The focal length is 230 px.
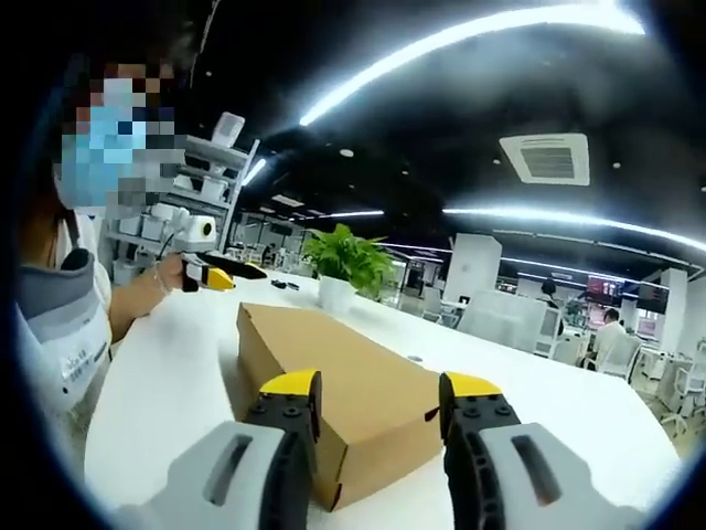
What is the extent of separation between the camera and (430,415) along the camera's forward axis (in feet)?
0.482

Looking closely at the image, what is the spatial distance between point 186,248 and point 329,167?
3.990m

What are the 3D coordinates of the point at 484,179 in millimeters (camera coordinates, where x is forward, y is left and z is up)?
(2852, -1592, 1271)

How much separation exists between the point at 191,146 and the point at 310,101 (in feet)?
4.870

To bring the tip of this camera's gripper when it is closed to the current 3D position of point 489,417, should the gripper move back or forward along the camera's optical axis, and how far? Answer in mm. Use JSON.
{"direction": "back", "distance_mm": 65}

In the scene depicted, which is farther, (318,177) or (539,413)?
(318,177)

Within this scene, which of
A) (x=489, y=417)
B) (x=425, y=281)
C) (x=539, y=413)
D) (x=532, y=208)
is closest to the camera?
(x=489, y=417)

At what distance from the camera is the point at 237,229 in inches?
201.72

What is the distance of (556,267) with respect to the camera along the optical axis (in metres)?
4.456

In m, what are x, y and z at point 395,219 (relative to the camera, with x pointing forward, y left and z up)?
(5.447, -0.542, 1.185)

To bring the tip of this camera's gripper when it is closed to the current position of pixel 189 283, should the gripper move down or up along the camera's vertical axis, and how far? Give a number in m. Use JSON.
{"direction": "up", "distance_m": 0.029}

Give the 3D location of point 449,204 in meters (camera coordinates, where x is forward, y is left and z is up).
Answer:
(4.070, -1.436, 1.198)

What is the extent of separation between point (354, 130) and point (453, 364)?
2970 millimetres

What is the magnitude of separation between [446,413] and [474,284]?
218.67 inches

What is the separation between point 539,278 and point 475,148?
4223 millimetres

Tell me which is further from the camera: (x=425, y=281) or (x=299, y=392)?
(x=425, y=281)

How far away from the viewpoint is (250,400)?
0.716 feet

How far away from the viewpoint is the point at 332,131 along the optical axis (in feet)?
9.015

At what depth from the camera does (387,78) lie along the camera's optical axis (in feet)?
5.375

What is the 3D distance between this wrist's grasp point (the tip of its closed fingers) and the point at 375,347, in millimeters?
159

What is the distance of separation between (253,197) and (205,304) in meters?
5.639

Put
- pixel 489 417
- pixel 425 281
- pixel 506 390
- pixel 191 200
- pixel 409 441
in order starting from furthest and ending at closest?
1. pixel 425 281
2. pixel 191 200
3. pixel 506 390
4. pixel 409 441
5. pixel 489 417

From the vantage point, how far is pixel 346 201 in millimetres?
5252

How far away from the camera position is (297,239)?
5.364 meters

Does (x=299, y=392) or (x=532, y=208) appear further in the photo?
(x=532, y=208)

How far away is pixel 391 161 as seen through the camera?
321.3 centimetres

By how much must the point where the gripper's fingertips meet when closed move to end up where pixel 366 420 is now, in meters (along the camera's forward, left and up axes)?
(-0.007, 0.015, -0.038)
